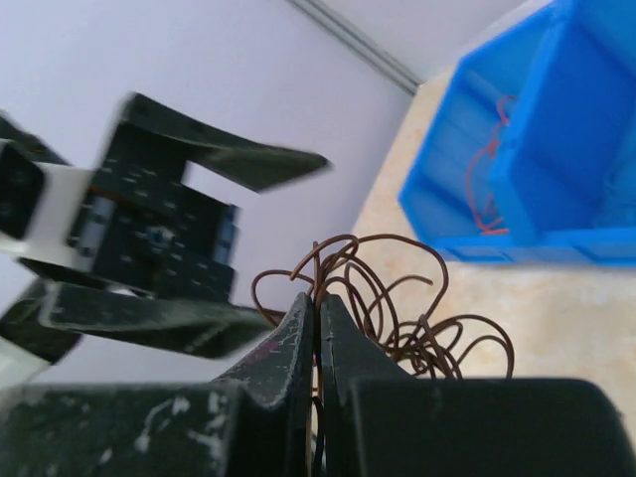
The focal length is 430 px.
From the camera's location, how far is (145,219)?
0.259 meters

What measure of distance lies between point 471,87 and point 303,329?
19.45 inches

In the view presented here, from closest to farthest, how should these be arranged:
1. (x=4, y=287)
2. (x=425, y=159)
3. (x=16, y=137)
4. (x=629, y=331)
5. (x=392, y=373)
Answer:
(x=392, y=373)
(x=16, y=137)
(x=629, y=331)
(x=425, y=159)
(x=4, y=287)

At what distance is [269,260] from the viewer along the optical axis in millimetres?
846

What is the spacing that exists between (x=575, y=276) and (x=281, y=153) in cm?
28.3

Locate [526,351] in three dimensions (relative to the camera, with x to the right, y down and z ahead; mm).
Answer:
(184, 100, 371)

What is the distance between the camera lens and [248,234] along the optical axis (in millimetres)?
834

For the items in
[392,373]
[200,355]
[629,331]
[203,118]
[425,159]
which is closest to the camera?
[392,373]

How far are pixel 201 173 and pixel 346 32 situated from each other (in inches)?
16.86

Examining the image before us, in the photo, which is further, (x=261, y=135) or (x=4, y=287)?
(x=261, y=135)

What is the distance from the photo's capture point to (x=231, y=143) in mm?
254

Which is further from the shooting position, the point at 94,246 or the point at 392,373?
the point at 94,246

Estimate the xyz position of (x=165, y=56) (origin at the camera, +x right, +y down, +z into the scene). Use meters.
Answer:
(-0.278, -0.333, 0.794)

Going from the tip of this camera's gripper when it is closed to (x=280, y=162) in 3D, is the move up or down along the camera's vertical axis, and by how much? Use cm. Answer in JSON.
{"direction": "up", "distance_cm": 6.6}

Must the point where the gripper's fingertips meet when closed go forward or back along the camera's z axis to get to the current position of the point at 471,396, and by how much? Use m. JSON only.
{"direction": "back", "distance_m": 0.117}

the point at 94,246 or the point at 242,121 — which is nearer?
the point at 94,246

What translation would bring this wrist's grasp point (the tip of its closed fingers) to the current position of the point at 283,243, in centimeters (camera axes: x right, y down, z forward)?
(-6.9, -1.1, 70.8)

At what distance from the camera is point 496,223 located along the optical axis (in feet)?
1.581

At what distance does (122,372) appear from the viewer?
746 mm

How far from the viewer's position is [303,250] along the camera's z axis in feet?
2.857

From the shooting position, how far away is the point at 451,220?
493mm

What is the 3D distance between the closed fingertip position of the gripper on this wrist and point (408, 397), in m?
0.117

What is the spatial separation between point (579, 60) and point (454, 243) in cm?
20.1

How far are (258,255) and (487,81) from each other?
50.9 centimetres

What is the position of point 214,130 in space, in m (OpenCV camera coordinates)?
(-0.062, -0.064, 0.258)

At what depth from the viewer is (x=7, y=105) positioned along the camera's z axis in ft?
2.300

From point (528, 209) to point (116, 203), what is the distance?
0.297 m
